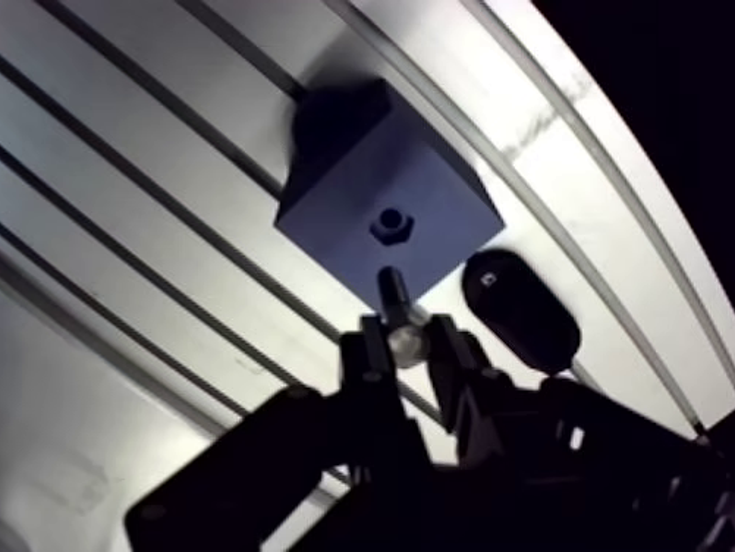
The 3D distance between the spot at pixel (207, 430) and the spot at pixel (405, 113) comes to 28 centimetres.
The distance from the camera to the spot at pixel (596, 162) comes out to 31 centimetres.
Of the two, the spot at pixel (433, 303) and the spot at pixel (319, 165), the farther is the spot at pixel (433, 303).
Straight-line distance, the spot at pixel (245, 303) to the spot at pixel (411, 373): 12 centimetres.
